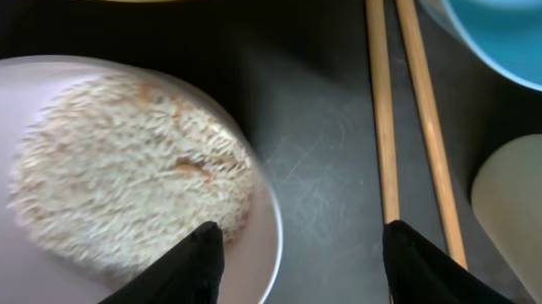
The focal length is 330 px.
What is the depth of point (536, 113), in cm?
15.7
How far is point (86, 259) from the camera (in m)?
0.150
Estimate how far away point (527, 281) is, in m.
0.129
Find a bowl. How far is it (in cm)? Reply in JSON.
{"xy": [20, 275], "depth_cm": 14.0}
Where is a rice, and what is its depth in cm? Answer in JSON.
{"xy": [131, 170], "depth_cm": 14.0}
